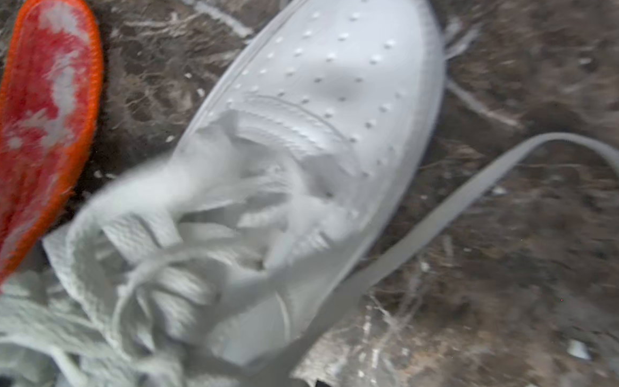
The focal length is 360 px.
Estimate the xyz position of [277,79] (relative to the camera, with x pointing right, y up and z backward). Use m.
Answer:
(-0.012, 0.039, -0.132)

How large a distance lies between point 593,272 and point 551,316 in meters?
0.024

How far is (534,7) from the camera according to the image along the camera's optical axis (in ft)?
0.533

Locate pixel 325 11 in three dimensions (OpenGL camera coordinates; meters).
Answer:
(0.006, 0.064, -0.137)

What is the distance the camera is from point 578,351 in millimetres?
149

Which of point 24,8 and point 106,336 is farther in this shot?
point 24,8

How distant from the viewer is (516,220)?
0.518 ft

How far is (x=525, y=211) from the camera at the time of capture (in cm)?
15.7

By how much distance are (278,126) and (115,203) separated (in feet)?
0.175

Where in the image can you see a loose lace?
(462, 201)

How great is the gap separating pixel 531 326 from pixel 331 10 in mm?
146

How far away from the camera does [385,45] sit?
12.9 centimetres

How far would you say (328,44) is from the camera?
0.133 m

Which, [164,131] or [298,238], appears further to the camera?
[164,131]

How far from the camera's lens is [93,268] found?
8.8 centimetres

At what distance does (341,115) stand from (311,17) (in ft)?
0.137

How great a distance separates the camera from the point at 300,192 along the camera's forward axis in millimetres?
110

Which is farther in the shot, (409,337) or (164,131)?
(164,131)
